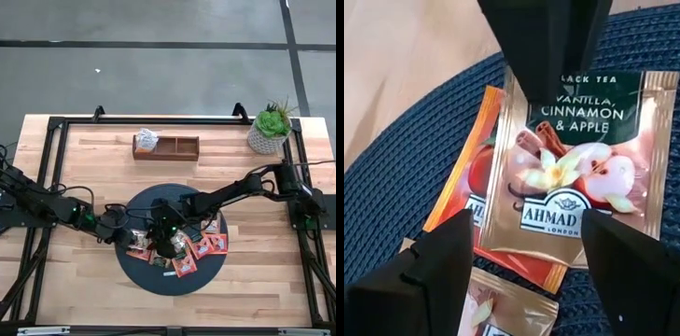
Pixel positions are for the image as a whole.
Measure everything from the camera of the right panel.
* **distance from fingertips to the orange sachet near (471, 182):** 39 mm.
* **L/R of the vanilla sachet near (579, 173) w.r.t. gripper:** Right.
* **Tool tip up/down in camera frame to the vanilla sachet near (579, 173):** Up.
* **the vanilla sachet near (579, 173) forward distance from tips along the gripper's pointing direction:** 13 mm.
